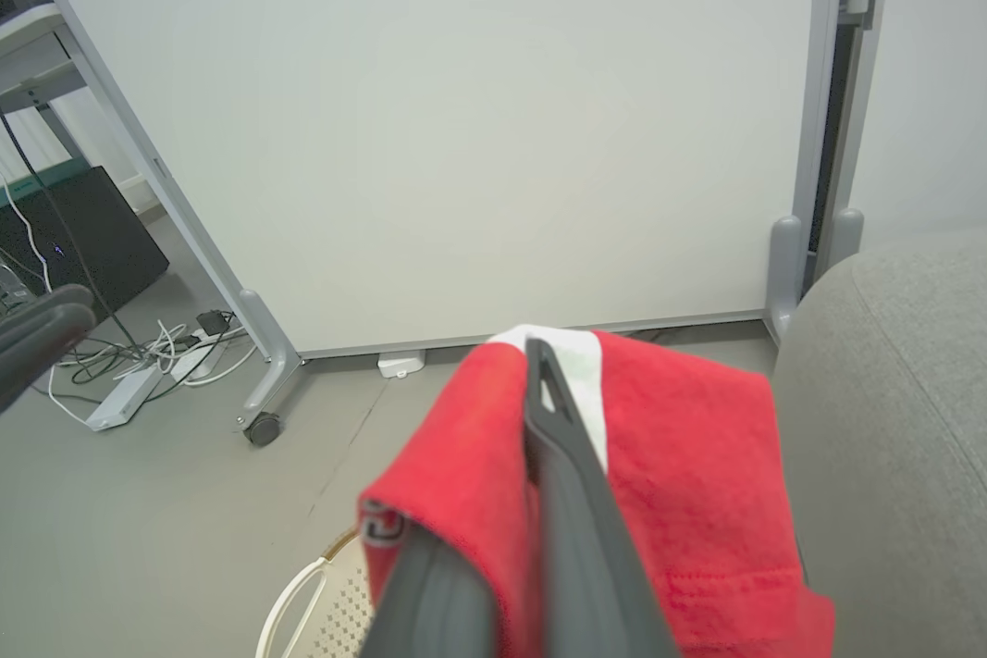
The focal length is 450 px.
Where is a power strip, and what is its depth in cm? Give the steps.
Position in the image: (133, 389)
Edges: (98, 431), (155, 363)
Size in pixels = sqrt((155 - 98)^2 + (431 - 363)^2) = 89 px
Real size: about 21.6 cm
Distance = focal length * real size / size in pixels = 450 * 21.6 / 89 = 109.2 cm
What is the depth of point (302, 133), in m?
0.67
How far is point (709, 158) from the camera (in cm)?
61.1
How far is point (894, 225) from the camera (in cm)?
63.2
